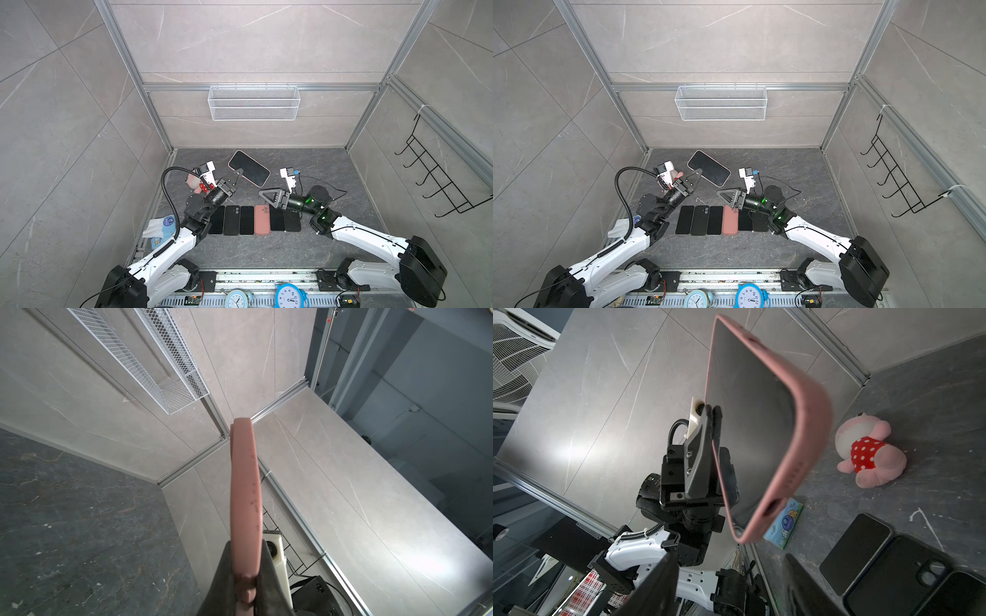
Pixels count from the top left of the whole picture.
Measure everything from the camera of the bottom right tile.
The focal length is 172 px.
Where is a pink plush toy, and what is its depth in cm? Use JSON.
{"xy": [869, 453], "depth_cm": 34.8}
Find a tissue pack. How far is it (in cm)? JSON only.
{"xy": [785, 524], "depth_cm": 50.2}
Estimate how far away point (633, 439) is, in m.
0.64
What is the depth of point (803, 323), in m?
0.62
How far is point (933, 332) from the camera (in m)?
0.43
